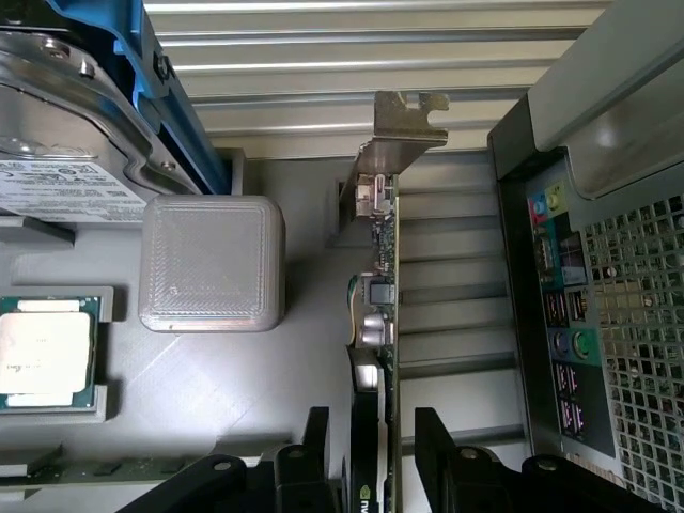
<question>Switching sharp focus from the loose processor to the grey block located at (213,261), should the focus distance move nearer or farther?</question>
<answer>nearer</answer>
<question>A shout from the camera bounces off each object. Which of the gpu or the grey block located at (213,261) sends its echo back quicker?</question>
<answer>the grey block</answer>
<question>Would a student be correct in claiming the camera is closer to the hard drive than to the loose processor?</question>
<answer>yes</answer>
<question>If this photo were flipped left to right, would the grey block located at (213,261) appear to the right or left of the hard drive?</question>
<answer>left</answer>
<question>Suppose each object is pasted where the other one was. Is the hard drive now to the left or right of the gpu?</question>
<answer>right</answer>
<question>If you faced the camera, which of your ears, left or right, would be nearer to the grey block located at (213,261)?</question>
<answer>right</answer>
